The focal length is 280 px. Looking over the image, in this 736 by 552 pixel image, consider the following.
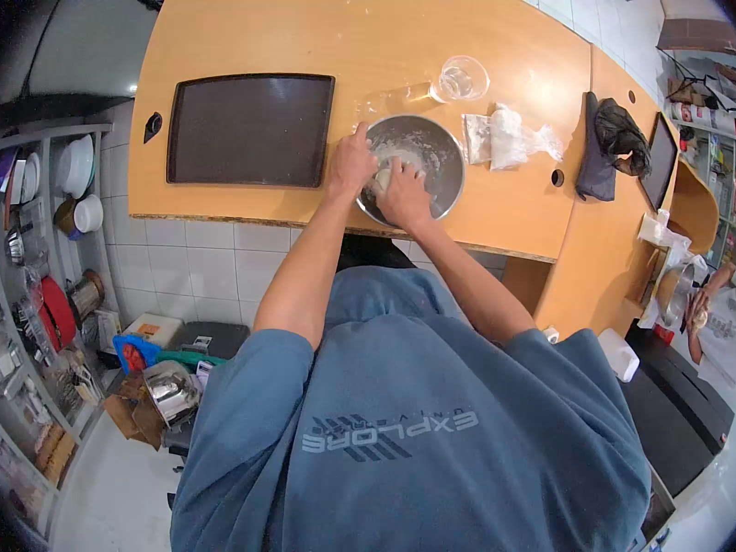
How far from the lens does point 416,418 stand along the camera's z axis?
214mm

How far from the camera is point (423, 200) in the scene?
475 millimetres

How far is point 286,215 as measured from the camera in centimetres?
58.0

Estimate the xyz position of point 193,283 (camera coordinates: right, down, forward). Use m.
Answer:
(-1.015, 0.039, 1.418)

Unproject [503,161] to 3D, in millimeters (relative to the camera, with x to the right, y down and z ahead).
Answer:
(295, -254, 532)

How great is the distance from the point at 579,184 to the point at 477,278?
53.6 cm

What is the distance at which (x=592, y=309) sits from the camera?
2.483ft

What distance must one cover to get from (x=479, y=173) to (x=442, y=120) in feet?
0.532

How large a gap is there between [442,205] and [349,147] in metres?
0.229

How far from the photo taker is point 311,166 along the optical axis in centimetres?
53.4

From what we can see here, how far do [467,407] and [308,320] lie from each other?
18.7 centimetres

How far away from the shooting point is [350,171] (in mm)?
438

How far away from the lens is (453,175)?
0.525m

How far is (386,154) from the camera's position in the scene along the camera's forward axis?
1.789 feet

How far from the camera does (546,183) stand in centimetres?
59.1

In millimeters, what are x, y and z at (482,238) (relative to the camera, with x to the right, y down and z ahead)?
(289, -96, 670)

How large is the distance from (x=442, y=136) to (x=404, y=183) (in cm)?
13.1
